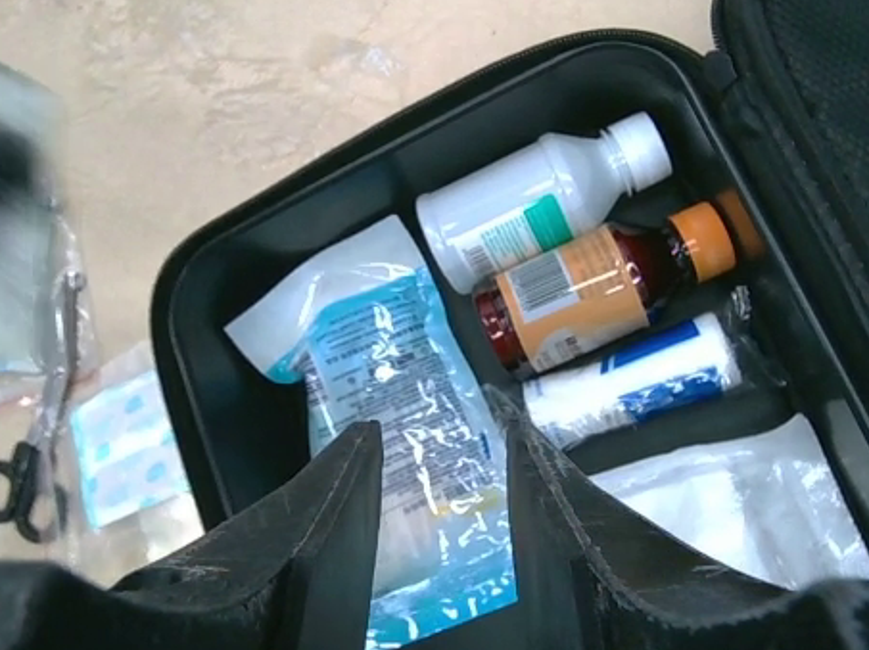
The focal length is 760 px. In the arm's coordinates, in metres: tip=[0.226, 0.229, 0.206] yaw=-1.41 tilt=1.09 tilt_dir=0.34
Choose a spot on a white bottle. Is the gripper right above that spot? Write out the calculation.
White bottle: pixel (549, 192)
Spot straight below the gripper: (582, 465)
Offset right in the picture ~ -0.002 m
Offset up in the picture ~ 0.104 m
Picture right, in the arm's axes = (cos(yaw), sin(yaw)) = (cos(-1.41), sin(-1.41)) = (0.160, -0.987)
Picture up, in the arm's axes = (-sin(yaw), cos(yaw)) = (0.987, 0.160)
Move = offset right * picture right + offset up * picture up = -0.002 * (0.160, -0.987) + 0.104 * (0.987, 0.160) = (0.102, 0.019) m
Target = tip + move = (0.226, 0.229) + (0.102, 0.019) = (0.328, 0.248) m
Length of the move = sqrt(0.102**2 + 0.019**2) = 0.104 m
Lined up (within 0.02 m)? 0.104 >= 0.02, so no
